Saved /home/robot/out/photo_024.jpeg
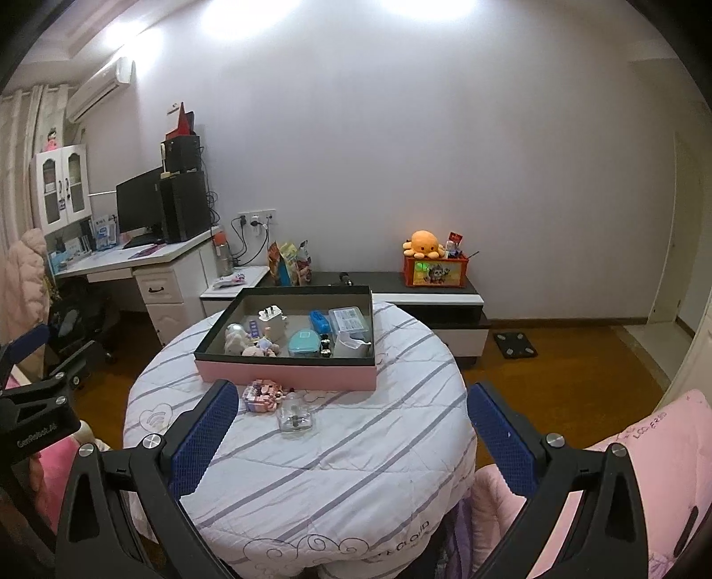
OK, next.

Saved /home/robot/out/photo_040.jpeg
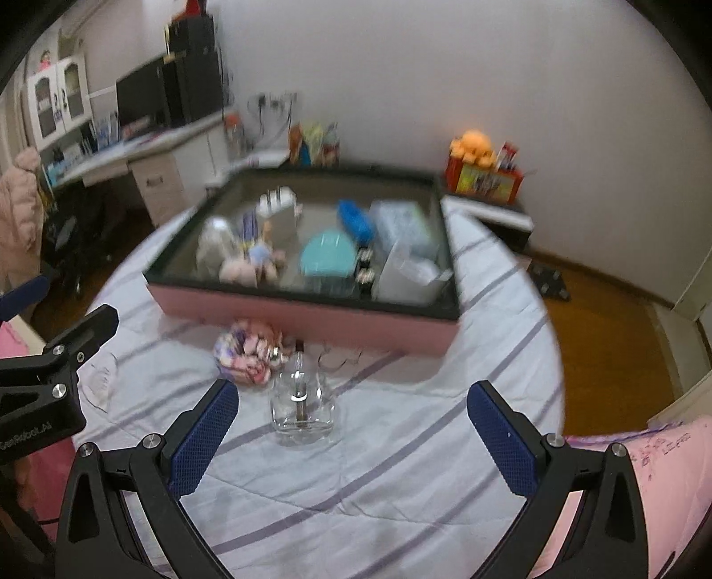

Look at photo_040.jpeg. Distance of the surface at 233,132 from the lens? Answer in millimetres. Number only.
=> 1073
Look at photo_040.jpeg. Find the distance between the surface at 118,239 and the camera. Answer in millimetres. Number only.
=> 1554
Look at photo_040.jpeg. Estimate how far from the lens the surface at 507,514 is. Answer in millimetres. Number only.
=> 129
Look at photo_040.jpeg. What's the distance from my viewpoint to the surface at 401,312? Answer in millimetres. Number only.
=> 185
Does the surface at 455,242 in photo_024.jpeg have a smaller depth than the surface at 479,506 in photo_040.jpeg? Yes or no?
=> No.
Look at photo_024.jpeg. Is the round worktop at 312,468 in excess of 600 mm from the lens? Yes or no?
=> No.
